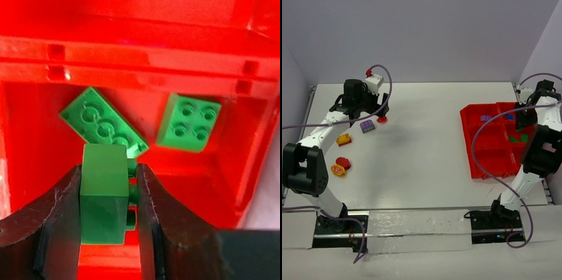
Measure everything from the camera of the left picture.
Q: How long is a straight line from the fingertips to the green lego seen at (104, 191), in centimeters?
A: 2.2 cm.
